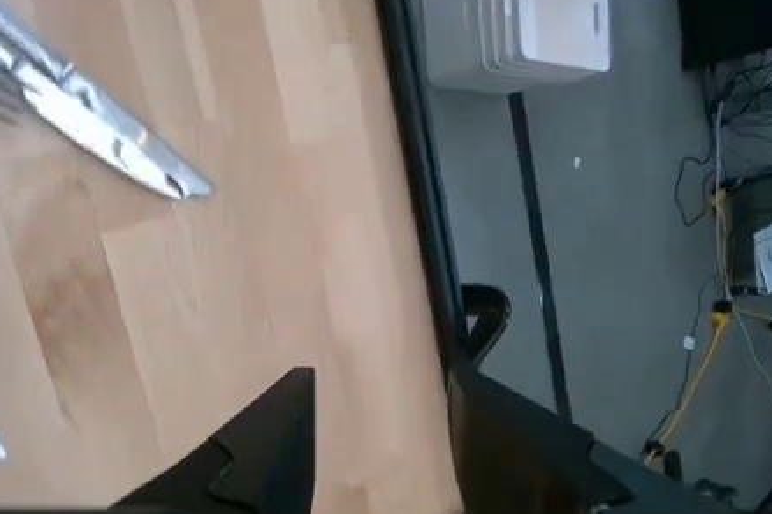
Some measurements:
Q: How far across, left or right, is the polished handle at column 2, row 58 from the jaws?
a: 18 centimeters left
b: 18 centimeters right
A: a
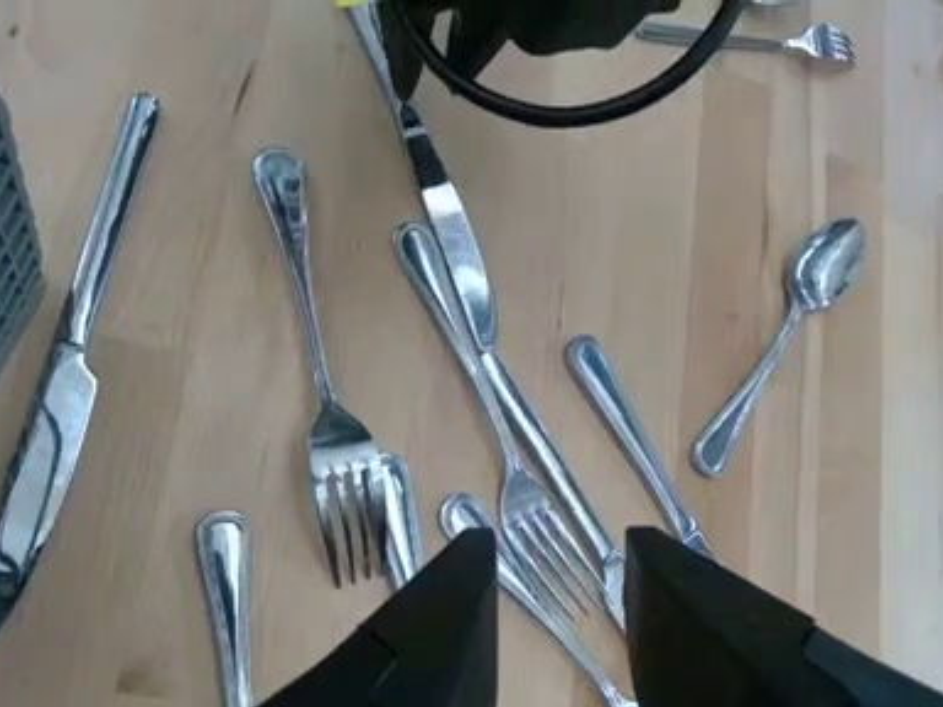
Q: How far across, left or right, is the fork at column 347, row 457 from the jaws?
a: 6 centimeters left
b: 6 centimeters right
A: a
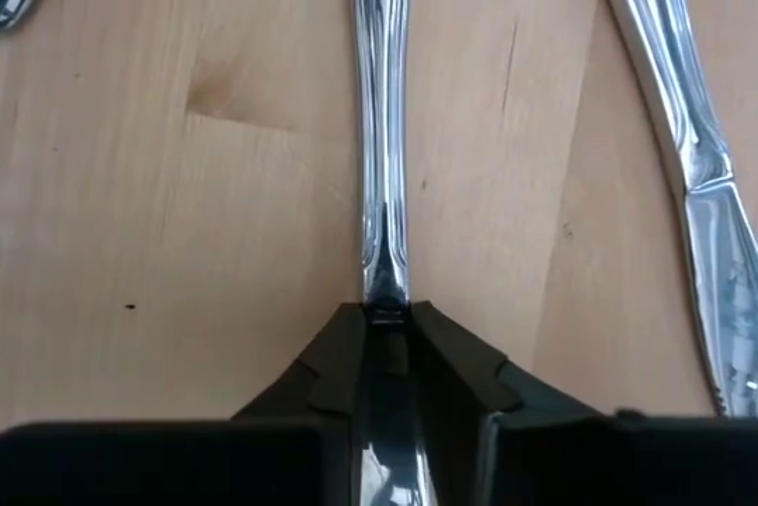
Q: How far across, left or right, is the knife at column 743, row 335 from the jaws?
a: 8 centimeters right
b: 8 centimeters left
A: a
